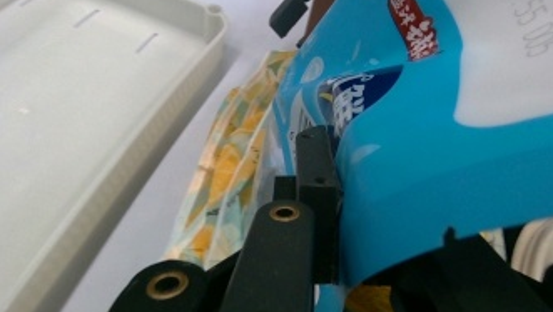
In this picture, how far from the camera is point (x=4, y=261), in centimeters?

22.8 cm

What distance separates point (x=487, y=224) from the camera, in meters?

0.053 m

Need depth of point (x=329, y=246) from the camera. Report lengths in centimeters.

8.2 cm

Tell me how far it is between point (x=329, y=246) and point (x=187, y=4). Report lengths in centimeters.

32.8 cm

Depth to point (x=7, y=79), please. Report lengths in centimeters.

30.2 cm

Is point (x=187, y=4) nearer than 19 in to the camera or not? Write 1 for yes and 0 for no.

1

